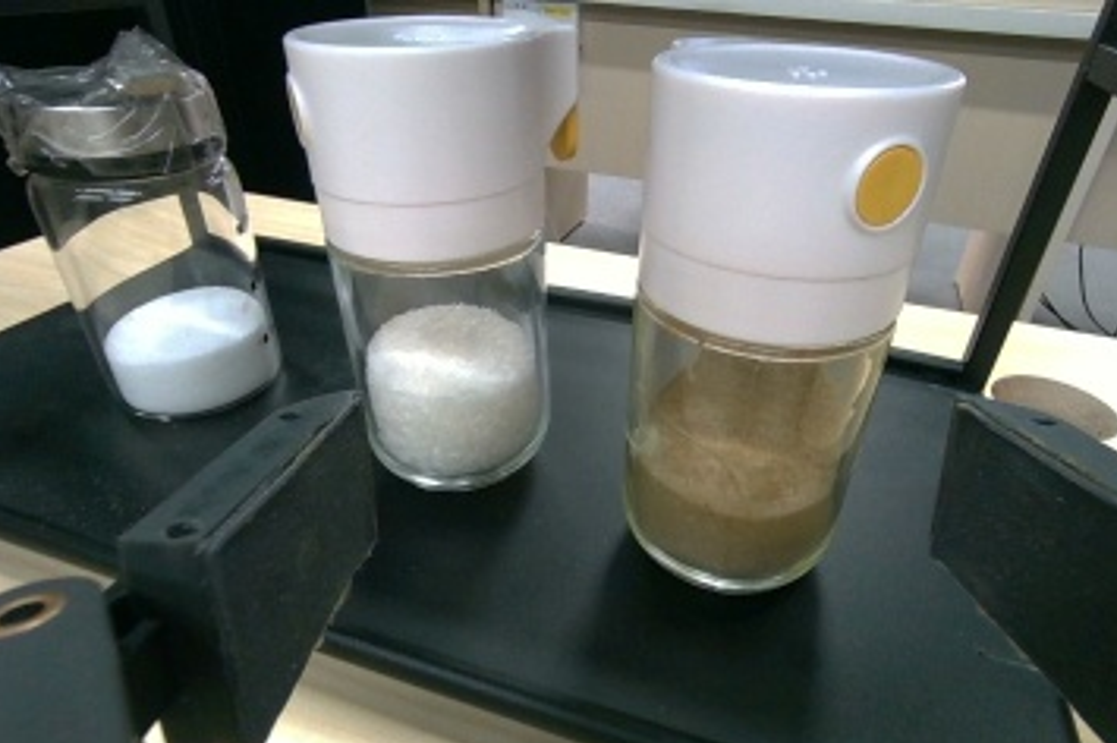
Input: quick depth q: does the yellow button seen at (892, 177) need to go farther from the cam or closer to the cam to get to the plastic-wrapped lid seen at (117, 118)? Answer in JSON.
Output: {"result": "farther"}
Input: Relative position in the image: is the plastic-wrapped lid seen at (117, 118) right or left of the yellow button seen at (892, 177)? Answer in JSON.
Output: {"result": "left"}
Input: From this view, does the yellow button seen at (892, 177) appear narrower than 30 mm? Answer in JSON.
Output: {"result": true}
